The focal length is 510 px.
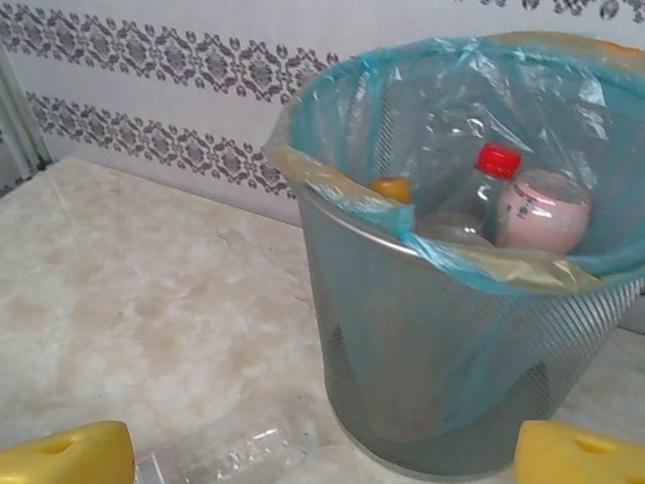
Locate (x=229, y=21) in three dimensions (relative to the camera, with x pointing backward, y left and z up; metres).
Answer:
(-0.555, 0.100, 0.239)

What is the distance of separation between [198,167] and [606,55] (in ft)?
1.71

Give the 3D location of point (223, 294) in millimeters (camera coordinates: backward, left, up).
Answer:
(-599, 117, -62)

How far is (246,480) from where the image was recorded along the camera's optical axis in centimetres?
43.4

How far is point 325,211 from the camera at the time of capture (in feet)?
0.87

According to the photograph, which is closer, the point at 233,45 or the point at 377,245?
the point at 377,245

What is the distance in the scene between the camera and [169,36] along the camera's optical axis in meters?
0.60

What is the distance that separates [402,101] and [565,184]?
0.477 feet

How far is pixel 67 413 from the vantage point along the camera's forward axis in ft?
1.60

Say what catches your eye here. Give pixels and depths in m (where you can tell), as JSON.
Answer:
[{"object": "bin", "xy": [452, 352], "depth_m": 0.299}, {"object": "red-capped bottle", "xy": [478, 190], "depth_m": 0.389}, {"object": "clear red-labelled bottle", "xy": [213, 469]}]

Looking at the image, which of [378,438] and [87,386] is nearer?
[378,438]

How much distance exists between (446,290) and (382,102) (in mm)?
212

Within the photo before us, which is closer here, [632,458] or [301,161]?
[632,458]

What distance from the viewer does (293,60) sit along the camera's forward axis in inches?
21.70

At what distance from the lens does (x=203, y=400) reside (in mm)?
495

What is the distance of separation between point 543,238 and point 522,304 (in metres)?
0.15

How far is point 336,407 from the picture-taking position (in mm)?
463

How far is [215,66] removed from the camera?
601mm
